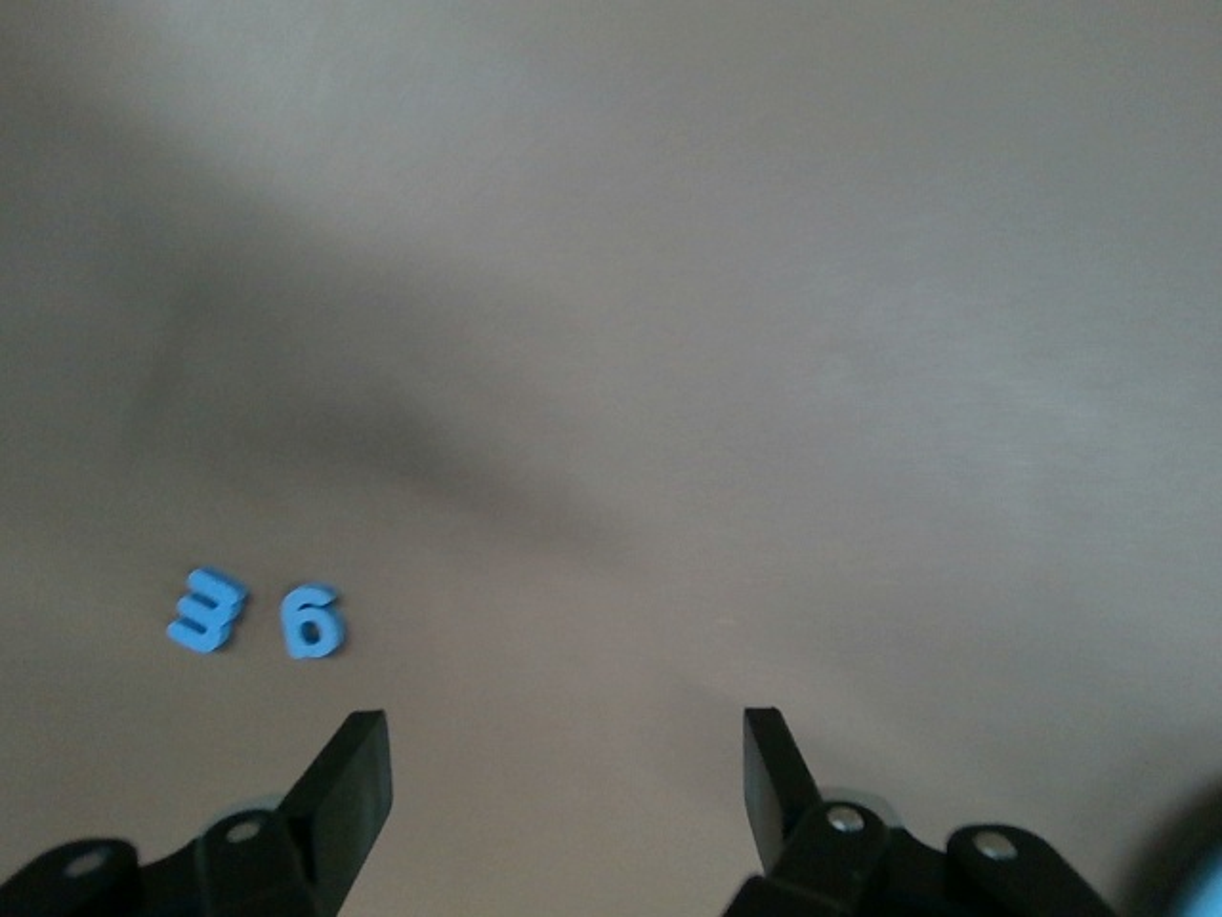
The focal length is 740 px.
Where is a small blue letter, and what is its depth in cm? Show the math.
Pixel: (312, 621)
Edges: (304, 585), (319, 655)
Size in pixels = √((319 - 304)² + (655 - 585)²) = 72 px
Physical size ≈ 3.3 cm
Distance from the camera = focal length · physical size / size in pixels = 740 · 3.3 / 72 = 33.9 cm
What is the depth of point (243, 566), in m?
0.333
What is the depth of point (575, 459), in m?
0.314
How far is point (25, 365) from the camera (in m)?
0.324
